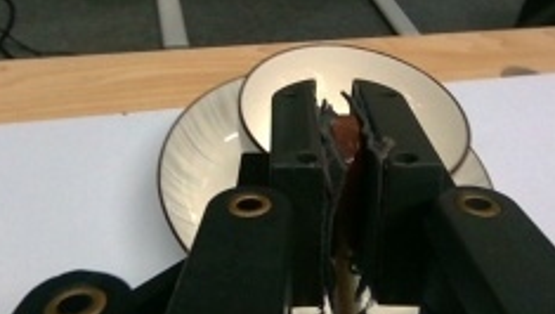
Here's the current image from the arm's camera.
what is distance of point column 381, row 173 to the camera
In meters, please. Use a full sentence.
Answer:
Looking through the camera, point column 381, row 173 is about 0.080 metres away.
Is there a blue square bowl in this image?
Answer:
no
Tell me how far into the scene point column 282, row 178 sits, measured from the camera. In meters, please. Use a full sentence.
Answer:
The camera is separated from point column 282, row 178 by 0.081 metres.
